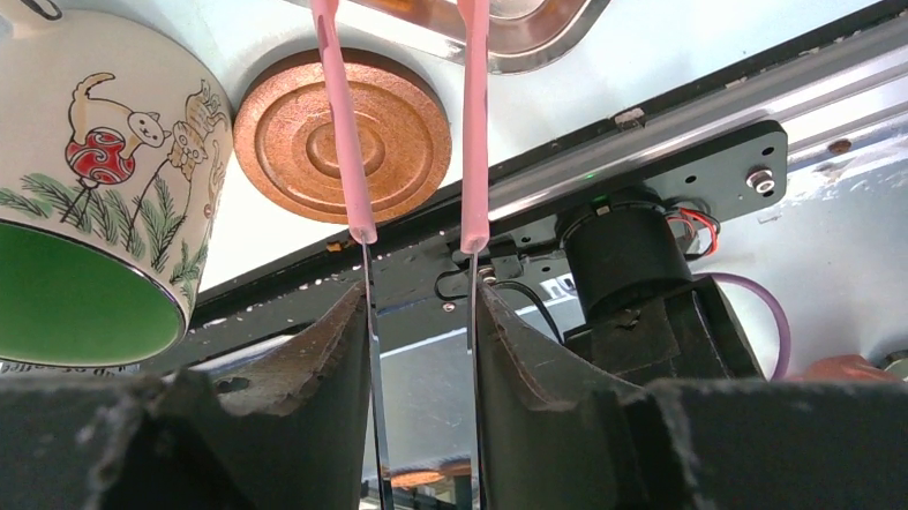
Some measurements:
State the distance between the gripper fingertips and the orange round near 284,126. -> 0.131 m.
